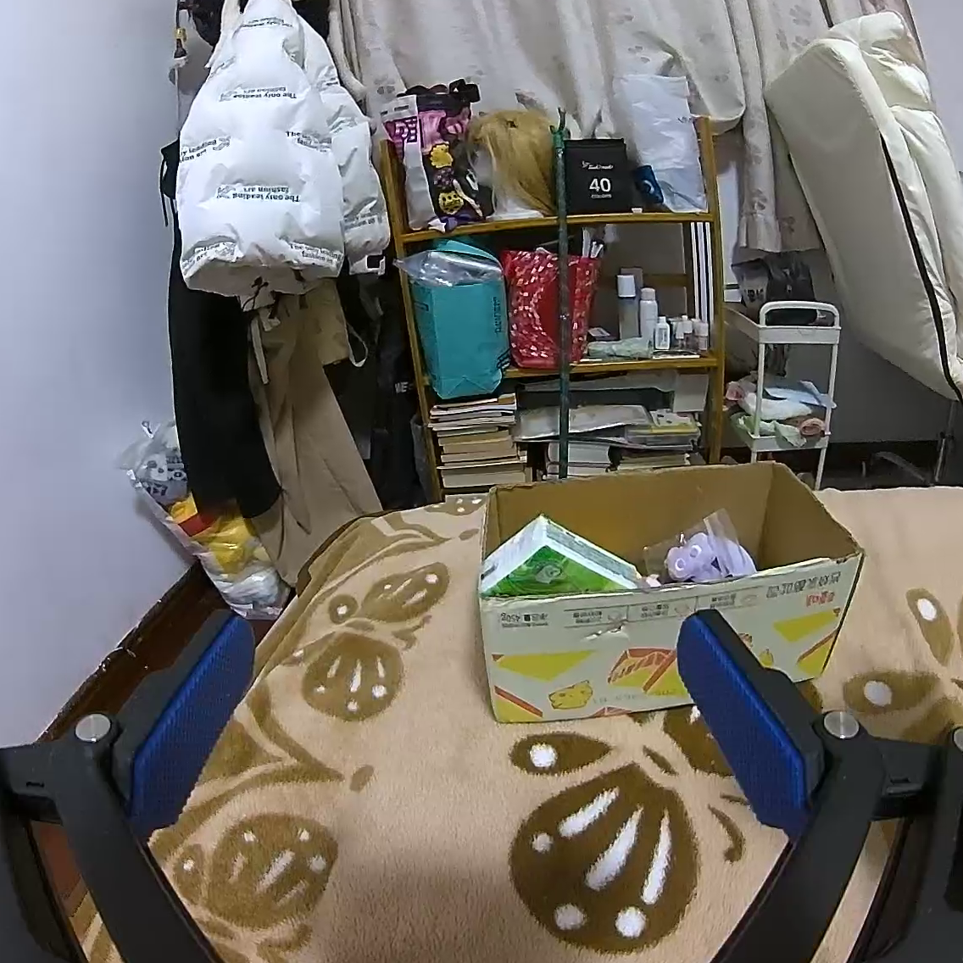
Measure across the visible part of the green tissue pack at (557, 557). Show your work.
Actual size ≈ 3.8 cm
Endpoints: (557, 524), (559, 594)
Size in the image = √((559 − 557)² + (594 − 524)²) = 70 px
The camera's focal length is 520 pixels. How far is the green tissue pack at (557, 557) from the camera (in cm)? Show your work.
Distance from the camera = focal length × actual size ÷ size in the image = 520 × 3.8 ÷ 70 = 28.2 cm
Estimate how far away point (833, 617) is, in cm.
27.3
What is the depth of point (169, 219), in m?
1.05
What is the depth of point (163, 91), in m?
0.95
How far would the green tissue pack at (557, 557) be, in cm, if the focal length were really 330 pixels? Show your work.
Distance from the camera = focal length × actual size ÷ size in the image = 330 × 3.8 ÷ 70 = 17.9 cm
